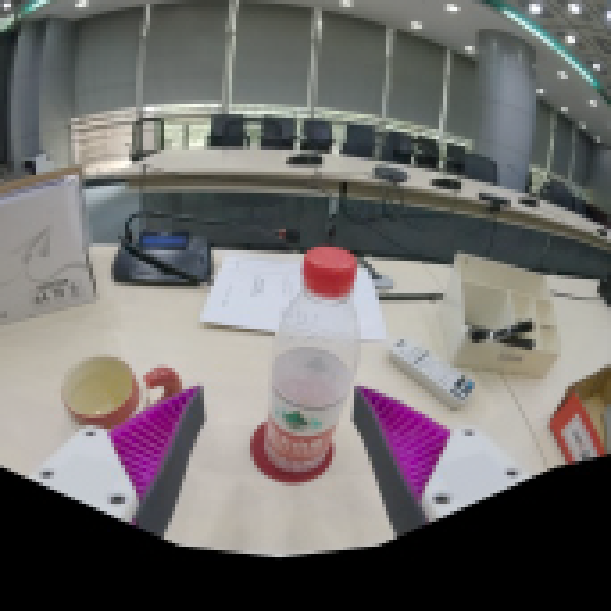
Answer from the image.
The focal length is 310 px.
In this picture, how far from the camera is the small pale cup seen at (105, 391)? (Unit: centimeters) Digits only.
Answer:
22.7
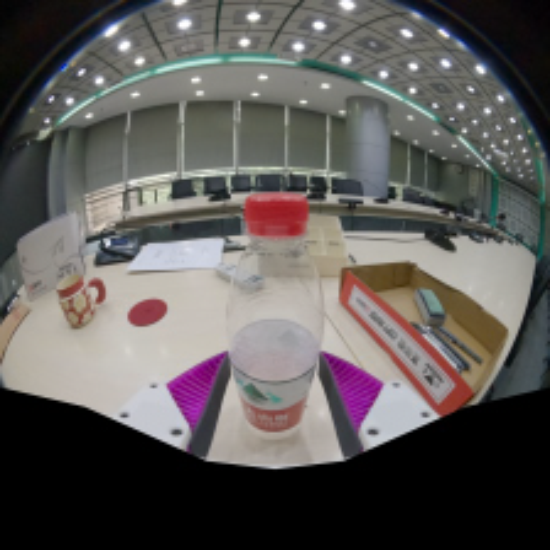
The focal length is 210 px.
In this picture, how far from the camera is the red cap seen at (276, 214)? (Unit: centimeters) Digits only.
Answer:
9.5
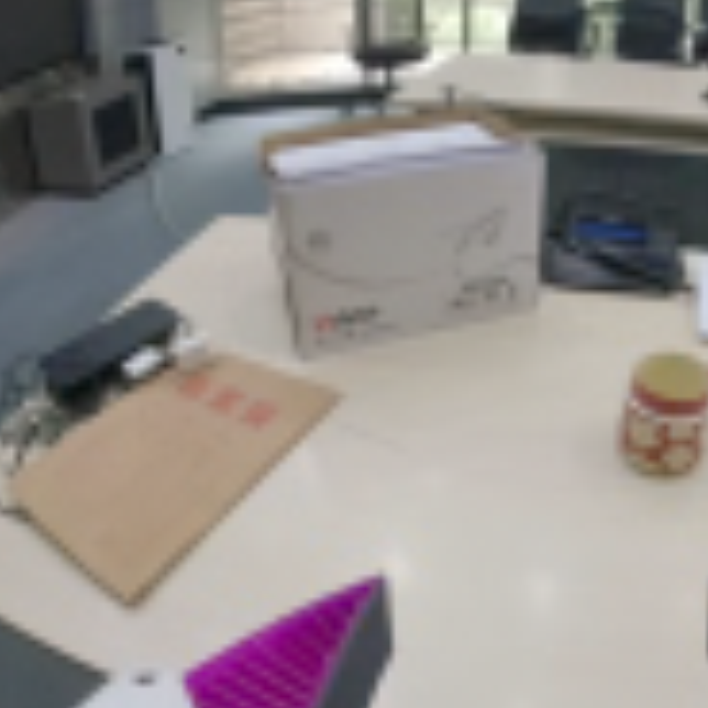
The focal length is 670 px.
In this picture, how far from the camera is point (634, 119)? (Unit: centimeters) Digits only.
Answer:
178.0
